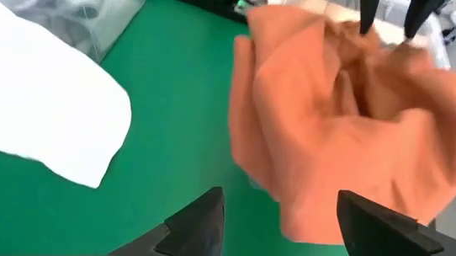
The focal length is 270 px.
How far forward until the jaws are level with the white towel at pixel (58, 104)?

About 22.6 cm, forward only.

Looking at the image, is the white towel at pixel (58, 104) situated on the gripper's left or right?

Left.

